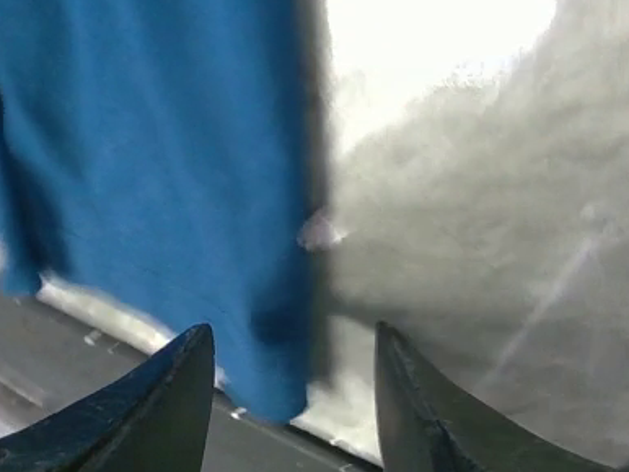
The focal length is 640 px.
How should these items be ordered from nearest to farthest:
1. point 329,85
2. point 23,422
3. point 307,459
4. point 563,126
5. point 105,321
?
1. point 563,126
2. point 329,85
3. point 307,459
4. point 105,321
5. point 23,422

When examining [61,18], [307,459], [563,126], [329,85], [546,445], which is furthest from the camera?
[307,459]

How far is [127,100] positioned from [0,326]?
205mm

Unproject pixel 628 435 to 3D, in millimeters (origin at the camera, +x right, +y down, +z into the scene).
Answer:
(60, 38, 120)

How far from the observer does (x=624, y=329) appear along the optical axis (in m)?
0.110

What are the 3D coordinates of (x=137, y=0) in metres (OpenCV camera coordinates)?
(-0.036, -0.048, 0.132)

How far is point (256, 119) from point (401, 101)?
31mm

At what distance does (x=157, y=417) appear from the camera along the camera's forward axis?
98 mm

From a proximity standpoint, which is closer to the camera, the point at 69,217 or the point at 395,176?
the point at 395,176

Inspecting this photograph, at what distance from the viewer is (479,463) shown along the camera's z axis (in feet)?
0.230

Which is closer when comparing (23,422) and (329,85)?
(329,85)

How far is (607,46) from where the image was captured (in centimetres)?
9.1

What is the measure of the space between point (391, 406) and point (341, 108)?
0.188 feet

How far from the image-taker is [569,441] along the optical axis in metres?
0.130

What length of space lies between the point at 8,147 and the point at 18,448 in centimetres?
14.9

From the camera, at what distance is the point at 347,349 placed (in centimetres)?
15.9

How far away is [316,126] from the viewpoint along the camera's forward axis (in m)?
0.131

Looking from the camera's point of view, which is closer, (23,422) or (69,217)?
(69,217)

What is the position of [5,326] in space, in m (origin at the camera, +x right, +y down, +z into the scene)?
(-0.151, 0.044, 0.309)

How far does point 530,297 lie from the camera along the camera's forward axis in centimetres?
11.9

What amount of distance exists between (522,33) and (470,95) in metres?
0.014

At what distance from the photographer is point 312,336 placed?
0.167 m
